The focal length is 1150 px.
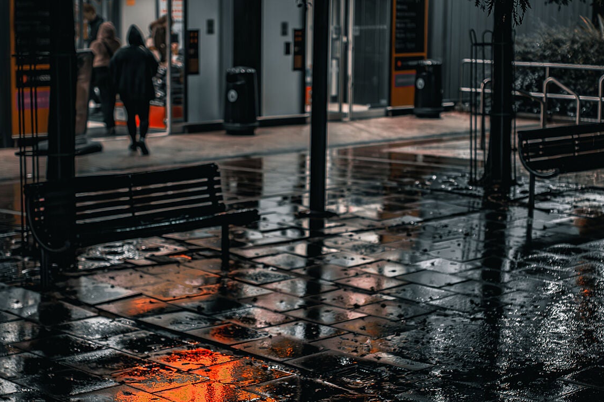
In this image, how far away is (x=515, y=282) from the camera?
8.55m

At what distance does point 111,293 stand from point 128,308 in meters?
0.45

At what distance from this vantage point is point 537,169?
37.1 feet

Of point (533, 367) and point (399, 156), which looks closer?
point (533, 367)

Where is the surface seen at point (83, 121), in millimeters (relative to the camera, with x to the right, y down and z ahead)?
(-2997, -1085, 15922)

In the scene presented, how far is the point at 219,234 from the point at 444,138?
349 inches

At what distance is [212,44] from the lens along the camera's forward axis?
1862cm

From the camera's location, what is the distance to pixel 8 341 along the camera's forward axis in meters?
6.99

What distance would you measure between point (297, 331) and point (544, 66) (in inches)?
567

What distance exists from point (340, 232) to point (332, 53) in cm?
1190

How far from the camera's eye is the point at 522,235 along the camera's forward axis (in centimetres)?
1030

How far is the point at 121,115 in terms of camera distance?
20.2m

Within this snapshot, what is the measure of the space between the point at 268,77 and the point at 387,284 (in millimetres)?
11565

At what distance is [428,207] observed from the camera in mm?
11760

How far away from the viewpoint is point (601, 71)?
19587mm

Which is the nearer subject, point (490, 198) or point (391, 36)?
point (490, 198)

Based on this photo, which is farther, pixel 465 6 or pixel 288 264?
pixel 465 6

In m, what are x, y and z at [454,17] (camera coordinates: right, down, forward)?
(2.99, -3.57, 22.40)

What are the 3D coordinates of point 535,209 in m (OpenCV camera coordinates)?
(2.38, 0.08, 11.63)

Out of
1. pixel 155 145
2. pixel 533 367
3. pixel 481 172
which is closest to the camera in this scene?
pixel 533 367

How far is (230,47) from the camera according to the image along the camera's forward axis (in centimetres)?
1882

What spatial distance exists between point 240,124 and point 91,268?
31.1ft

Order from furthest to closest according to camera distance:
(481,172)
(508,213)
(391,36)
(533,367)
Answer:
(391,36)
(481,172)
(508,213)
(533,367)
